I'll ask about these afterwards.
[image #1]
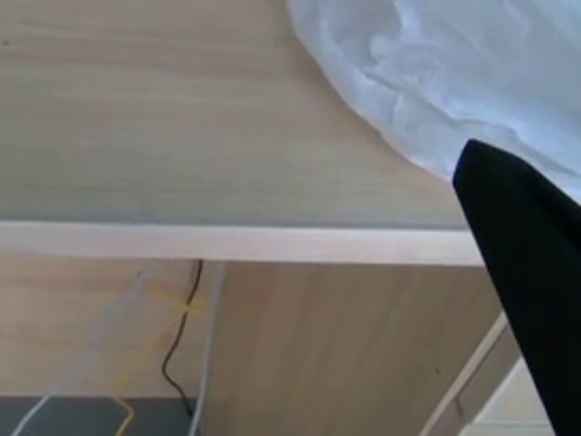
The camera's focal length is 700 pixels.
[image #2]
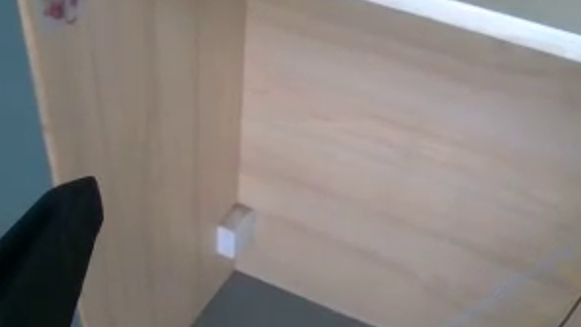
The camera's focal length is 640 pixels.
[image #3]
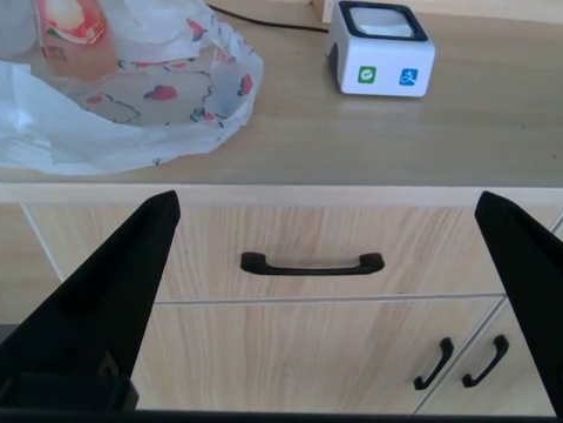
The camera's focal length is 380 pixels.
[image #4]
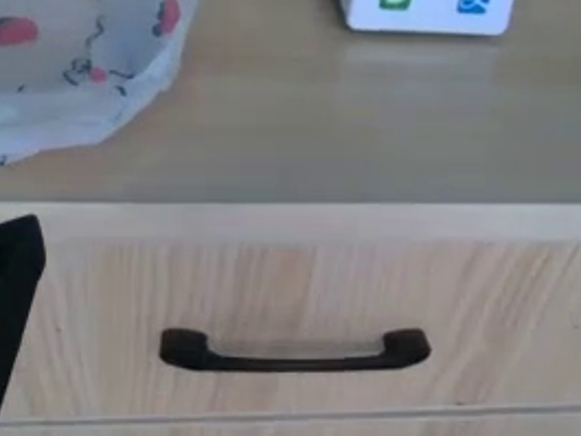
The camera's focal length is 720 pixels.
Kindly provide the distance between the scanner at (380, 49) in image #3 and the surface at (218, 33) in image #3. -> The Euclidean distance from the scanner at (380, 49) in image #3 to the surface at (218, 33) in image #3 measures 6.3 in.
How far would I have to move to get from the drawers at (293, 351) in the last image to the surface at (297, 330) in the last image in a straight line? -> The distance of the drawers at (293, 351) in the last image from the surface at (297, 330) in the last image is about 0.6 in.
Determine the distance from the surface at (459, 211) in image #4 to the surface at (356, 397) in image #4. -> The distance separating the surface at (459, 211) in image #4 and the surface at (356, 397) in image #4 is roughly 5.0 in.
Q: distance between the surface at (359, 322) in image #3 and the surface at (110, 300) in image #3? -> Going straight from the surface at (359, 322) in image #3 to the surface at (110, 300) in image #3 covers 14.3 in.
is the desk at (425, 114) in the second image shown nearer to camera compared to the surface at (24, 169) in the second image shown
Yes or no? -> yes
